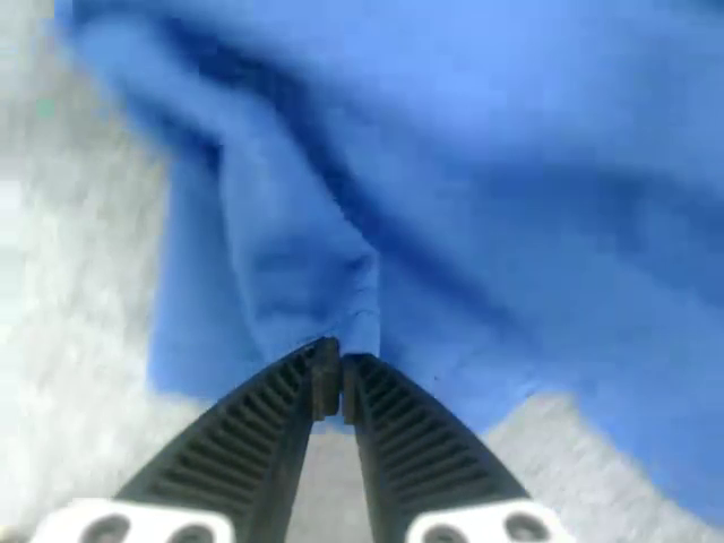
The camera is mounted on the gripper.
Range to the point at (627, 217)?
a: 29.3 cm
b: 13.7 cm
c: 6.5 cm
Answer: b: 13.7 cm
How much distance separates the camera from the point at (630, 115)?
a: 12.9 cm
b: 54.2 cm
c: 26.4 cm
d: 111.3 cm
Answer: a: 12.9 cm
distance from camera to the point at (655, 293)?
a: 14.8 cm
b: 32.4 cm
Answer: a: 14.8 cm
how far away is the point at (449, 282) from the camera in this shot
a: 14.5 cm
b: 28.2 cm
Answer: a: 14.5 cm
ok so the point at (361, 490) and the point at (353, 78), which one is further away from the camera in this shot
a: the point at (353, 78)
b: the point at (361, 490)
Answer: b: the point at (361, 490)
